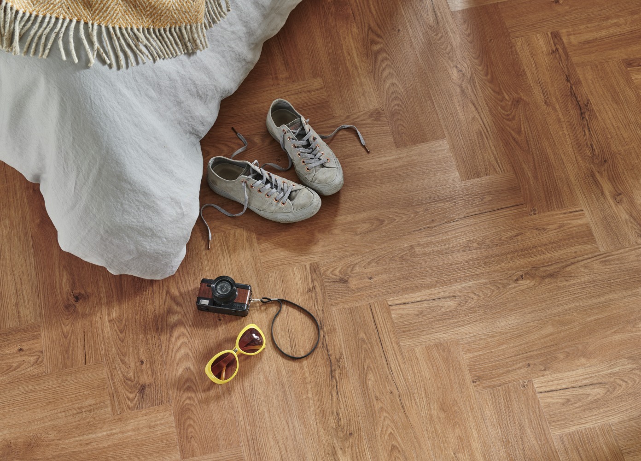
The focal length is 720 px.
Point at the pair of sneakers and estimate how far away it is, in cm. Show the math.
Pixel: (272, 185)
Endpoints: (201, 209), (362, 136)
Size in the image = √((362 − 201)² + (209 − 136)²) = 177 px
Physical size ≈ 43.5 cm
Depth = focal length × physical size ÷ size in the image = 720 × 43.5 ÷ 177 = 176.9 cm
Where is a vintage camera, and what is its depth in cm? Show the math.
Pixel: (224, 297)
Endpoints: (198, 292), (250, 299)
Size in the image = √((250 − 198)² + (299 − 292)²) = 52 px
Physical size ≈ 12.1 cm
Depth = focal length × physical size ÷ size in the image = 720 × 12.1 ÷ 52 = 167.5 cm
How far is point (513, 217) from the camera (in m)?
1.777
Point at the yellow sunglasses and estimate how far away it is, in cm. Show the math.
Pixel: (230, 357)
Endpoints: (209, 379), (260, 330)
Size in the image = √((260 − 209)² + (379 − 330)²) = 71 px
Physical size ≈ 15.9 cm
Depth = focal length × physical size ÷ size in the image = 720 × 15.9 ÷ 71 = 161.2 cm
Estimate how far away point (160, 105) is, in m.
1.545
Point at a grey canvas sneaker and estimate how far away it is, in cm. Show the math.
Pixel: (259, 191)
Endpoints: (207, 173), (317, 210)
Size in the image = √((317 − 207)² + (210 − 173)²) = 116 px
Physical size ≈ 27.9 cm
Depth = focal length × physical size ÷ size in the image = 720 × 27.9 ÷ 116 = 173.2 cm
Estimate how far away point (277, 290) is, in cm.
171.4
